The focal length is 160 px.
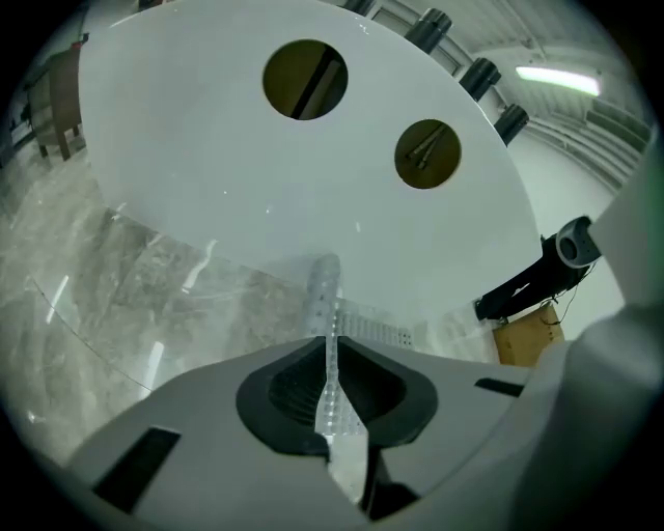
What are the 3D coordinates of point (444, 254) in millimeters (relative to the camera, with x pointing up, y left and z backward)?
(19, -267, -324)

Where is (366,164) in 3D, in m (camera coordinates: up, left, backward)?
(0.143, -0.051, -0.203)

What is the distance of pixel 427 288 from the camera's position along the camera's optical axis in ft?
1.447

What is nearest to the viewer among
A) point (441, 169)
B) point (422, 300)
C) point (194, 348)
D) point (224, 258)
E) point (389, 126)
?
point (389, 126)

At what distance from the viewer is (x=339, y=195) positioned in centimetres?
24.5

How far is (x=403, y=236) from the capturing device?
300 mm

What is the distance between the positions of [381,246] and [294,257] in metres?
0.204

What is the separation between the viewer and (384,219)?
0.273 m

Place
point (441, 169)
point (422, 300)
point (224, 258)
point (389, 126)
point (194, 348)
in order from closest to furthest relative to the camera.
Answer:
point (389, 126) → point (441, 169) → point (194, 348) → point (224, 258) → point (422, 300)

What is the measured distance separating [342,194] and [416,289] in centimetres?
37.6

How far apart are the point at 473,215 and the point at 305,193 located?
0.320 meters

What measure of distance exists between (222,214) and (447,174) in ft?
1.380

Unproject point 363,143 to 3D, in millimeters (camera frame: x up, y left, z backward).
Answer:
(162, -44, -181)

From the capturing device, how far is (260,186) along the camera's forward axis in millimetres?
237

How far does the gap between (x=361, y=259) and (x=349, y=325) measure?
240 millimetres

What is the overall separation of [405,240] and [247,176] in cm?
31.8

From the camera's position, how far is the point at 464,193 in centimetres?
20.9

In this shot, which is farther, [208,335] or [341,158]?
[208,335]

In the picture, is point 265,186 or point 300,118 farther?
point 265,186

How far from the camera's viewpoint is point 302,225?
0.298 metres

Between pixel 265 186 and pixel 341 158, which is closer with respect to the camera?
pixel 341 158

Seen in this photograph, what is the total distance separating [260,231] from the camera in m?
0.315

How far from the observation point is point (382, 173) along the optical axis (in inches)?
8.28
